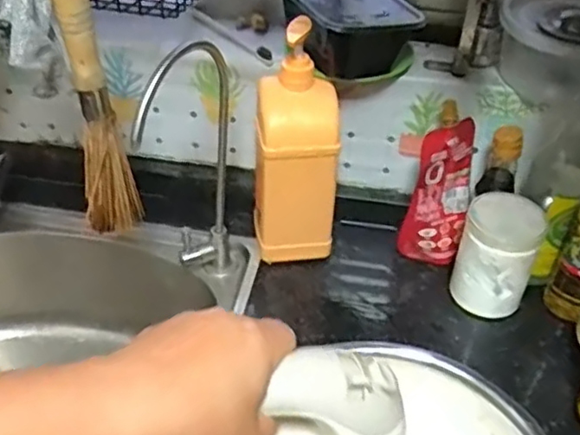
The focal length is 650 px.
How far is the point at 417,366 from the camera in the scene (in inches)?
22.73

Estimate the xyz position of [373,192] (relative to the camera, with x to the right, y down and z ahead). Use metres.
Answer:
(0.108, -0.033, 0.850)

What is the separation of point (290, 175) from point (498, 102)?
24.9 centimetres

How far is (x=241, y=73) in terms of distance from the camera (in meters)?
0.765

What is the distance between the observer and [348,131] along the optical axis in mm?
792

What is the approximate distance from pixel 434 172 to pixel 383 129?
0.289ft

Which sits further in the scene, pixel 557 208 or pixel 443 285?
pixel 443 285

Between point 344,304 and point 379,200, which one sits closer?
point 344,304

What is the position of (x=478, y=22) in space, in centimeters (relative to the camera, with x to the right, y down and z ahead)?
(21.1, -21.9, 73.0)

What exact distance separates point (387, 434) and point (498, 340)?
0.407 metres

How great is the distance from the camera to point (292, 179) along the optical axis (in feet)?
2.392

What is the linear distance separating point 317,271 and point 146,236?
227 mm

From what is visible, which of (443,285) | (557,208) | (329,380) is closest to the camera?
(329,380)

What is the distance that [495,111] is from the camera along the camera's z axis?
75.0 cm

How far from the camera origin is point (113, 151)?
0.636 m

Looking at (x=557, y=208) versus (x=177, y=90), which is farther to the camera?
(x=177, y=90)

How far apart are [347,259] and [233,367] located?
0.522 m

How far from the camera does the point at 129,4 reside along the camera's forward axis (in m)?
0.701

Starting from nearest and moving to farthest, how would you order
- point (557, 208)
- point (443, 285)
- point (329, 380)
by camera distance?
point (329, 380) → point (557, 208) → point (443, 285)

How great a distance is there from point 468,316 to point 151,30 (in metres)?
0.504

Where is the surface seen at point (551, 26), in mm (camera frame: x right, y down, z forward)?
(272, -199, 679)

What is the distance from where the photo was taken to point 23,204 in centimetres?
85.6

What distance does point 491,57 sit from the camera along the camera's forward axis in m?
0.760
